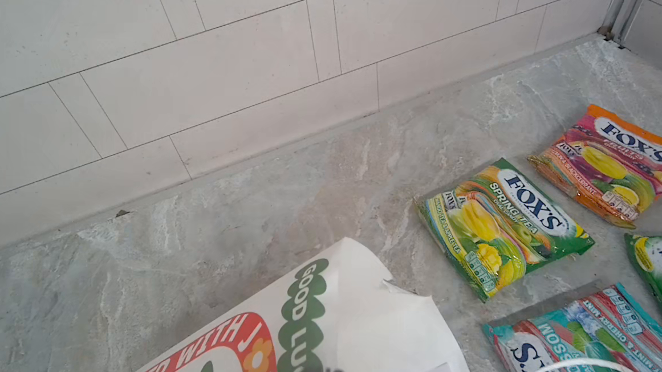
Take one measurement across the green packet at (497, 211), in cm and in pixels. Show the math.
Actual size ~ 12.1 cm
Edge pixels: (478, 172), (527, 271)
Size in pixels = sqrt((527 - 478)**2 + (271 - 172)**2) = 110 px
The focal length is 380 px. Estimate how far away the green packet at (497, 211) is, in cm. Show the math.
Distance = focal length * actual size / size in pixels = 380 * 12.1 / 110 = 41.8 cm
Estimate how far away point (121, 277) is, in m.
0.492
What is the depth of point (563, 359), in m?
0.330
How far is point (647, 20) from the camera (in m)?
0.653
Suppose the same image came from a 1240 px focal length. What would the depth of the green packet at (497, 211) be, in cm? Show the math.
Distance = focal length * actual size / size in pixels = 1240 * 12.1 / 110 = 136.4 cm
